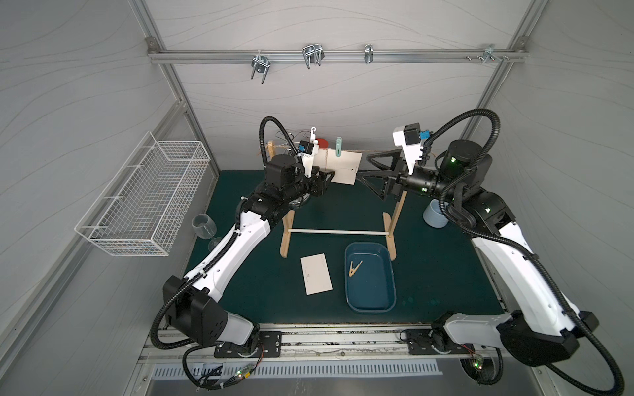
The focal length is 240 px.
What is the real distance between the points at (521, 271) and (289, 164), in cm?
47.6
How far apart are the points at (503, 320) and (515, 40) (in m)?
0.871
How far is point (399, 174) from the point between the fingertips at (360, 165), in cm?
10.0
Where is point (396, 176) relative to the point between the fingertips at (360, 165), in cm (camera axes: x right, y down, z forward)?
5.5, 3.1, -8.4
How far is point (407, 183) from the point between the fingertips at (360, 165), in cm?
11.1
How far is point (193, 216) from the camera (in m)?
0.839
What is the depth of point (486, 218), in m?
0.416
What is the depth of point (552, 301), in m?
0.386
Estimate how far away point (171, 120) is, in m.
0.850
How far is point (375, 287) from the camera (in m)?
0.858
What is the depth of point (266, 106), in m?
0.988
